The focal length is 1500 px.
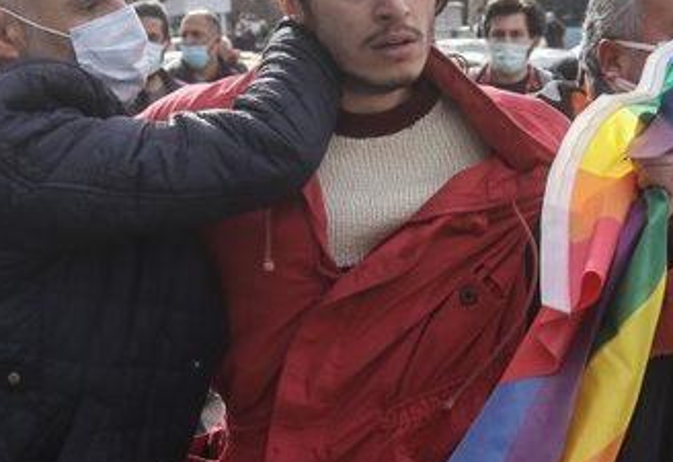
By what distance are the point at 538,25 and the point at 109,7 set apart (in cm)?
576

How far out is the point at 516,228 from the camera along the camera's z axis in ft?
7.43

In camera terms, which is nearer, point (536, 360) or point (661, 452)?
point (536, 360)

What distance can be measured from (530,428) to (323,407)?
0.31m

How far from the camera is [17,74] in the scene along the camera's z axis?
2019mm

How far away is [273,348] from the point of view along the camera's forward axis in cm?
223

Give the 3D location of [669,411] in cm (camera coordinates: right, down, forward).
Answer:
(56, 30, 252)

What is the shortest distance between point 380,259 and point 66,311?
46 cm

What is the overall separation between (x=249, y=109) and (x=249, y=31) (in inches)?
1656

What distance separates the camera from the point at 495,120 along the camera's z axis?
2.29 meters

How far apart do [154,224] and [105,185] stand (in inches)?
3.3

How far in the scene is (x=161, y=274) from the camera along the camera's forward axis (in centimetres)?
209

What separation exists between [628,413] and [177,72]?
7.80 metres

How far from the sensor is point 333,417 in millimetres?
2195

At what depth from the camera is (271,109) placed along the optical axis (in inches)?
81.2

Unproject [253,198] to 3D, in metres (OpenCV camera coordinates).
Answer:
(-0.11, -0.04, 2.03)

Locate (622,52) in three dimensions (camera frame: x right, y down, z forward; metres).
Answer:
(0.53, -0.33, 2.80)

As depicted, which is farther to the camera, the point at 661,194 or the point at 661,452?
the point at 661,452

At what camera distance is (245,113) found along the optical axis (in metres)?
2.05

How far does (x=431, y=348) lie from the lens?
7.23 feet
